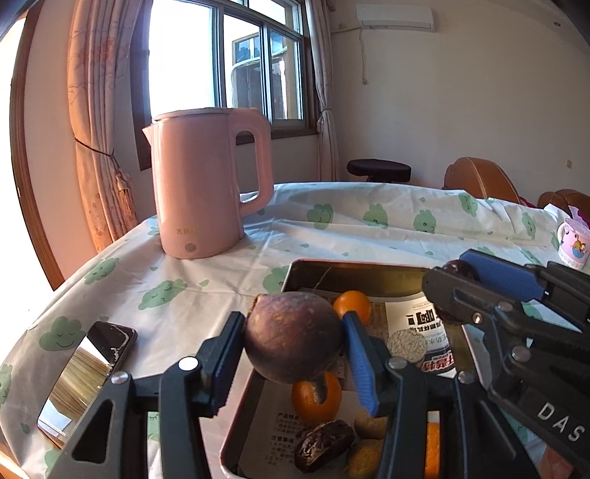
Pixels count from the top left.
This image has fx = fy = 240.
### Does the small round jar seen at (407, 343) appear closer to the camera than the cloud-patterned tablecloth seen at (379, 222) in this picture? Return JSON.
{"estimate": true}

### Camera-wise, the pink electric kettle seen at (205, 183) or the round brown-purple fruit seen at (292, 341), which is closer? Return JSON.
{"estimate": "round brown-purple fruit"}

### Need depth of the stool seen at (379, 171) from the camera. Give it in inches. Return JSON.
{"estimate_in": 75.6}

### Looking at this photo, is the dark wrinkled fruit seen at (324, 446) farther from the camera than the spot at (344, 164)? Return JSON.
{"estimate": false}

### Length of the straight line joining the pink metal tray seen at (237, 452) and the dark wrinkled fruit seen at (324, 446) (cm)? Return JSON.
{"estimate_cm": 5.5}

